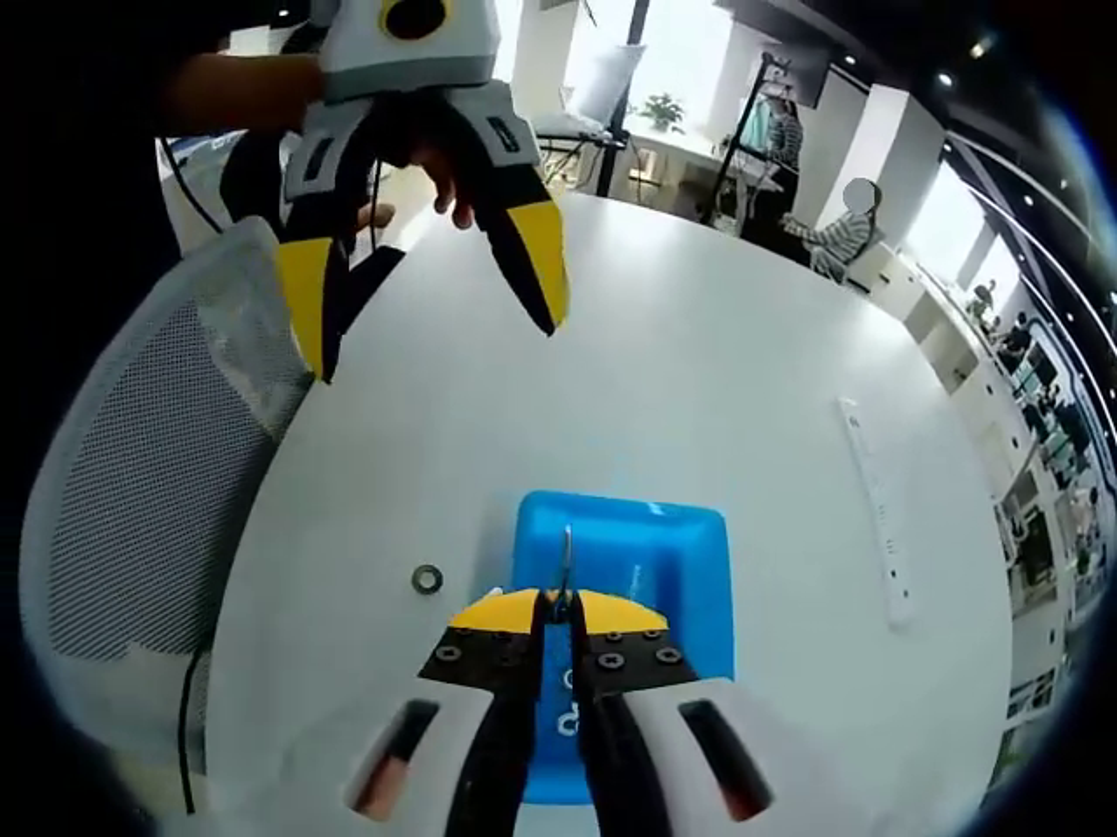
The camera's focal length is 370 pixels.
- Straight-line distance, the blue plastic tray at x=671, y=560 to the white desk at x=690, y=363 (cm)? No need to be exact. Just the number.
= 21
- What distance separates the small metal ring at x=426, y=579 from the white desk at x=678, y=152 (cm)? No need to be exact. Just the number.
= 220
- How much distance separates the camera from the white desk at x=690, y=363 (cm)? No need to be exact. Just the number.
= 36
